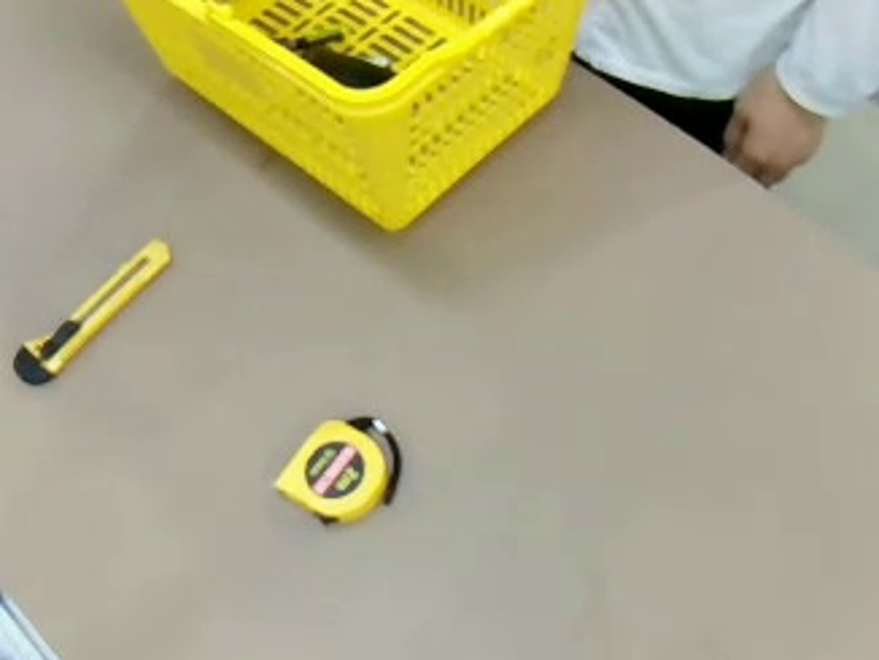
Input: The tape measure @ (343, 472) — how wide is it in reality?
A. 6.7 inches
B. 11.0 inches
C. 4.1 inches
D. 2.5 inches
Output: D
